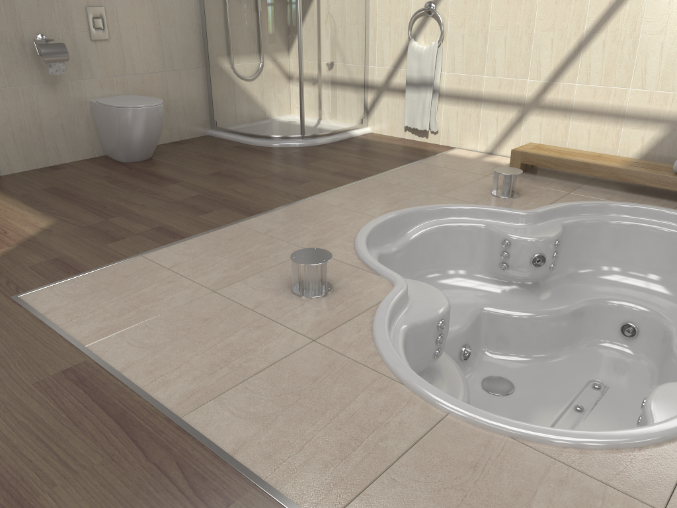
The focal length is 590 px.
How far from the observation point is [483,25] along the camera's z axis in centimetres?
375

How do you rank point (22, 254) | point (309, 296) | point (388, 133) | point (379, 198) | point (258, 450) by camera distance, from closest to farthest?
point (258, 450), point (309, 296), point (22, 254), point (379, 198), point (388, 133)

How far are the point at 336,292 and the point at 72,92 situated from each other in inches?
102

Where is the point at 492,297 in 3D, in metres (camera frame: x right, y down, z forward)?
(0.77, 0.21, 2.91)

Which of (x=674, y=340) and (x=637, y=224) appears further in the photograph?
(x=637, y=224)

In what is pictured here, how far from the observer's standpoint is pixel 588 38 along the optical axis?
3361 millimetres

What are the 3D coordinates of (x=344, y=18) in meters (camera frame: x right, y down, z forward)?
(0.04, -1.66, 4.12)

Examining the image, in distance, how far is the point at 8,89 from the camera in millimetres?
3436

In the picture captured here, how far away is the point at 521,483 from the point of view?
128 centimetres

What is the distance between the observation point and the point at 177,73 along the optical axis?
167 inches

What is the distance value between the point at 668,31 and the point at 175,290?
2839 millimetres

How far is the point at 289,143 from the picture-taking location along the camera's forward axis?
418 cm

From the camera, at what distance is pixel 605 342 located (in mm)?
2945

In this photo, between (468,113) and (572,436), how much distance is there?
299 centimetres

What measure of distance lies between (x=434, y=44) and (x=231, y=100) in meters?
1.51

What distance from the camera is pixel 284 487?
1.27 m

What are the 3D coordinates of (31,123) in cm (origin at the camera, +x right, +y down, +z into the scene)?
(-187, -80, 358)

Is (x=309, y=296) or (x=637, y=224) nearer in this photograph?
(x=309, y=296)

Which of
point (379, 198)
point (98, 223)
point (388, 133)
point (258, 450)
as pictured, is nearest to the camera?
point (258, 450)

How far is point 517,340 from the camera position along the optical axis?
282 cm

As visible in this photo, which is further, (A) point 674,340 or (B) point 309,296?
(A) point 674,340

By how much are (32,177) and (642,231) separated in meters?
3.41

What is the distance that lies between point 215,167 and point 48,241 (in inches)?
52.4
